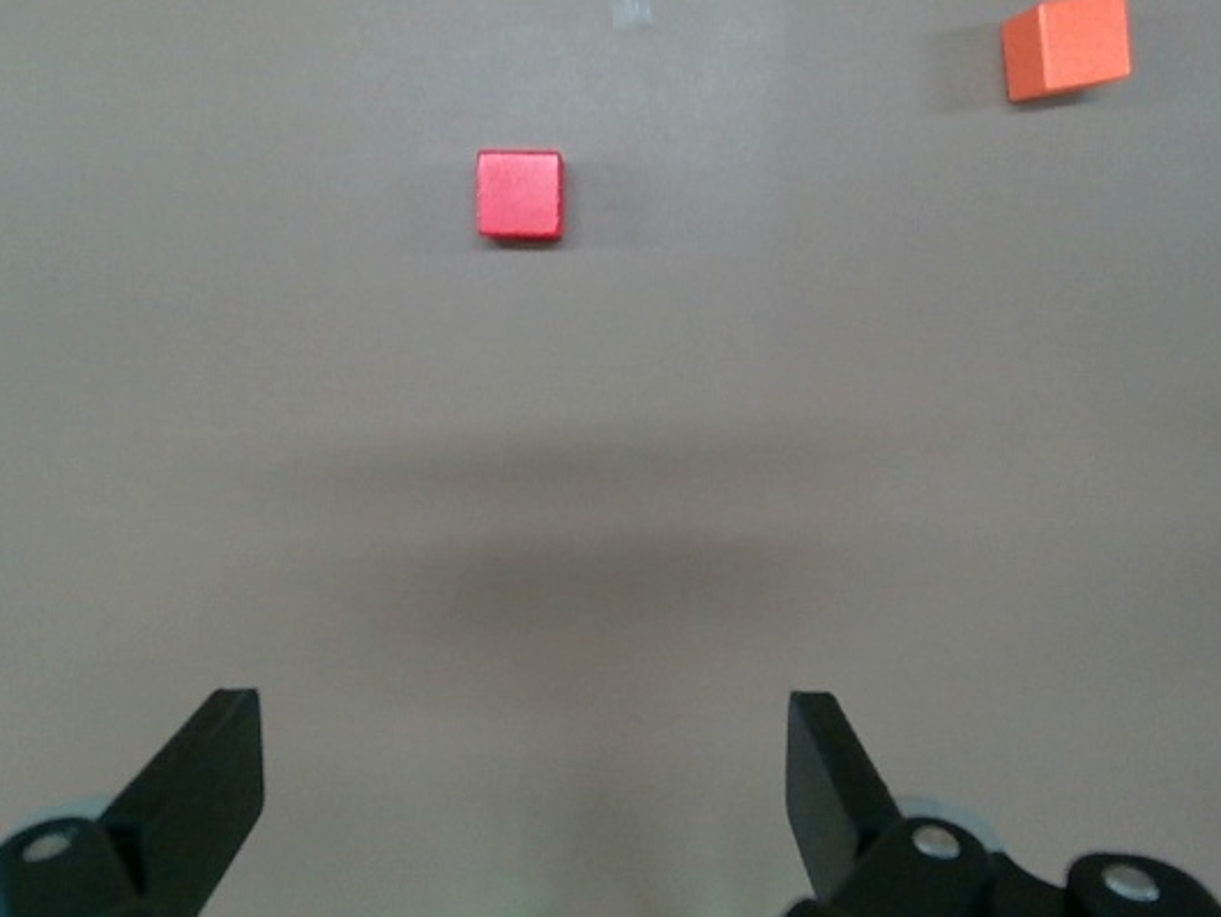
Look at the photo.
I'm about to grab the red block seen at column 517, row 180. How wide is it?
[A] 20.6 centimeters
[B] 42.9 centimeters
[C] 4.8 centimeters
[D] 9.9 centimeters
C
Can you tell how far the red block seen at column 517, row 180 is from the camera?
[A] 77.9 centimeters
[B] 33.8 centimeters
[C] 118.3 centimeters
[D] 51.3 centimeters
D
